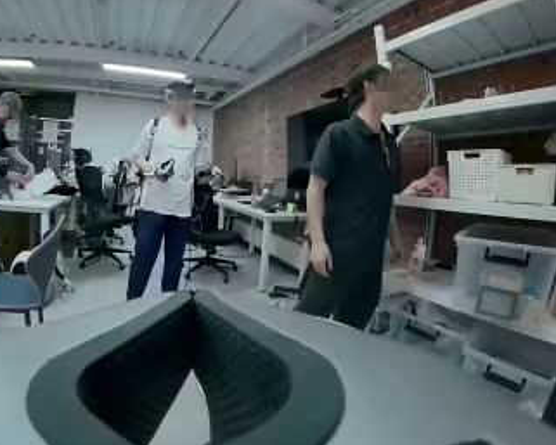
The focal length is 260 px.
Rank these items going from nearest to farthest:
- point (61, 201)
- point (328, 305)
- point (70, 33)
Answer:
1. point (328, 305)
2. point (61, 201)
3. point (70, 33)

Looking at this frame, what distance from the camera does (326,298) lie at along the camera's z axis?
1158mm

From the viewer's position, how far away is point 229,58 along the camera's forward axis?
3.504 m

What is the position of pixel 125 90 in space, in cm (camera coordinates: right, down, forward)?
(-286.5, -253.8, 402.4)

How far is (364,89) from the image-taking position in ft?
3.435

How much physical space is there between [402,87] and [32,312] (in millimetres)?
3335

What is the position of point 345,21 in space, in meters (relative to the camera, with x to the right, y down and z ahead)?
(0.777, -1.871, 2.151)

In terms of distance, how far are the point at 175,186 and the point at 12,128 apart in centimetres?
480.4

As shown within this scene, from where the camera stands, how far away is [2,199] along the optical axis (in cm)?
132.6

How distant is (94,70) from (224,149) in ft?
9.561

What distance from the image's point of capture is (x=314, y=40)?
254.5 centimetres

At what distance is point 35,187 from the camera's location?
63.51 inches

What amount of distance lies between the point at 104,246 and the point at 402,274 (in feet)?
9.476

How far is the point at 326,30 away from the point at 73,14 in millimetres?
2981

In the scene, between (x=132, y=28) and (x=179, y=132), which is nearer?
(x=179, y=132)

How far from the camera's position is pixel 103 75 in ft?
10.786

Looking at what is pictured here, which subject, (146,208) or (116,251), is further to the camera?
(116,251)

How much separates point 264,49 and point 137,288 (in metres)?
3.479

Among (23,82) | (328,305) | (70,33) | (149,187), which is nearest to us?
(328,305)

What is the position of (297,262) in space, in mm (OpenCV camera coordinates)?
(228, 467, 3197)

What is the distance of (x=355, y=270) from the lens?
1.138 metres

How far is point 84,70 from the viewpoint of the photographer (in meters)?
3.047

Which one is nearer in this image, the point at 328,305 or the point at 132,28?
the point at 328,305
